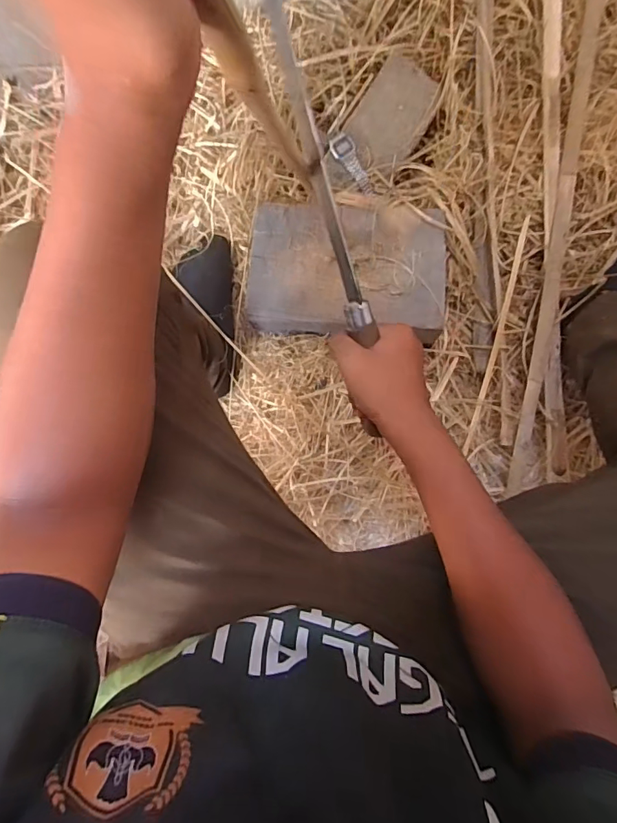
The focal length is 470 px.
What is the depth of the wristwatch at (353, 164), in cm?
69.1
